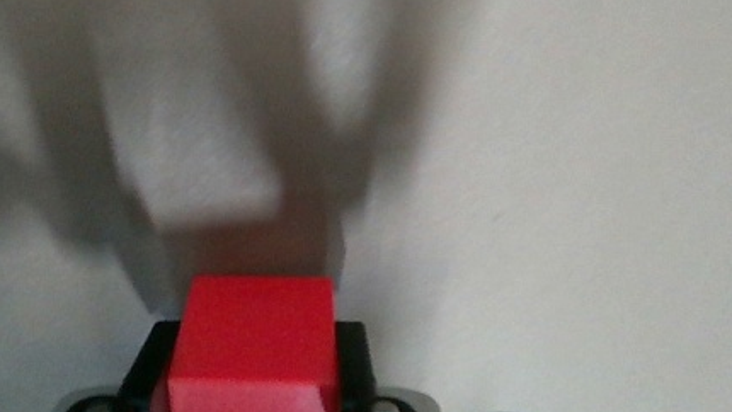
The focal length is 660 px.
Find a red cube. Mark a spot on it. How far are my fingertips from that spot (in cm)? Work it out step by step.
Where the fingertips would meet: pixel (260, 387), depth ≈ 16.4 cm
Red cube: pixel (252, 382), depth ≈ 12.8 cm
Forward = object depth - fingertip depth = 12.8 - 16.4 = -3.6 cm
Right of the fingertips ≈ 0.1 cm
Down from the fingertips ≈ -1.5 cm
Distance = √(forward² + right² + down²) = √((-3.6)² + 0.1² + (-1.5)²) = 3.9 cm
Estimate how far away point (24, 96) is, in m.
0.133
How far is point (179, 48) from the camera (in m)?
0.131
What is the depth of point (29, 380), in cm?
17.8
